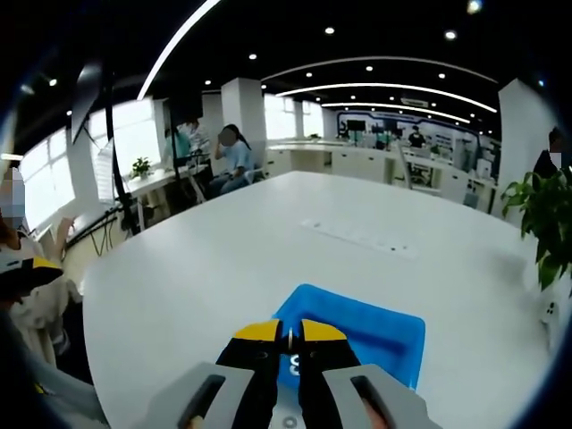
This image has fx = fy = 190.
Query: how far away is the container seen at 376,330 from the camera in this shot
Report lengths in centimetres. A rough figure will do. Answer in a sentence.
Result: The container seen at 376,330 appears at a camera distance of 19 cm.
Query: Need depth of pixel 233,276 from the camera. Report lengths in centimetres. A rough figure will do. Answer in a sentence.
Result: The camera is separated from pixel 233,276 by 33 cm.
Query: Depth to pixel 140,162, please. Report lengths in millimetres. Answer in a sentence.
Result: Measured from the camera, pixel 140,162 is 2055 mm away.
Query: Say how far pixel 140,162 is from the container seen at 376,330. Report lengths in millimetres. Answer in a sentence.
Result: The actual distance between pixel 140,162 and the container seen at 376,330 is close to 3194 mm.
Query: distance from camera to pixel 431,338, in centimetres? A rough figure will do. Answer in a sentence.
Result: Along the camera's viewing axis, pixel 431,338 is 17 cm out.
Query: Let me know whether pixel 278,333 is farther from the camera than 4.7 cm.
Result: Yes
